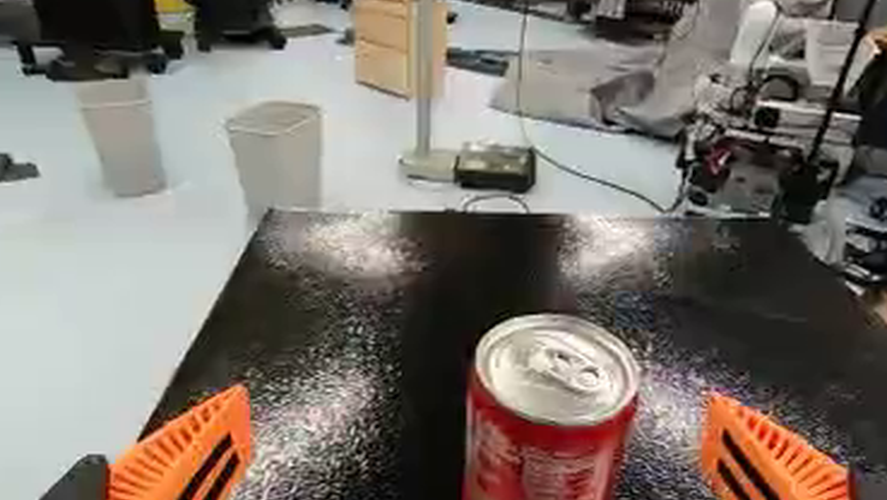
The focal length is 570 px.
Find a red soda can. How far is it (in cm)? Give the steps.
Location: (546, 481)
Edge pixels: (467, 441), (616, 478)
Size in the image = √((616 − 467)² + (478 − 441)²) = 154 px
Actual size ≈ 5.3 cm
Depth = focal length × actual size / size in the image = 570 × 5.3 / 154 = 19.6 cm
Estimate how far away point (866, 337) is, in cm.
38.9
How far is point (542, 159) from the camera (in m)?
2.816
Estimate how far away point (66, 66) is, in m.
3.551
